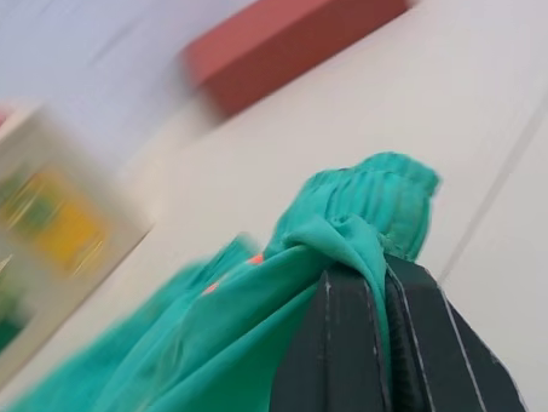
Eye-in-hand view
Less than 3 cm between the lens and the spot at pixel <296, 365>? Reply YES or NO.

NO

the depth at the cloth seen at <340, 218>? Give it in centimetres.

Estimated at 9.6 cm.

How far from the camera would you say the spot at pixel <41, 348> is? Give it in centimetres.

The depth is 37.1 cm.

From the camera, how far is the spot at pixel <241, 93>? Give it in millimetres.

Estimated at 495 mm.

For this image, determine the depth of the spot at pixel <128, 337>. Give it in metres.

Depth: 0.312 m.

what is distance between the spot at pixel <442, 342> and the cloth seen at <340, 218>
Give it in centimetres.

Somewhere around 3.7 cm.

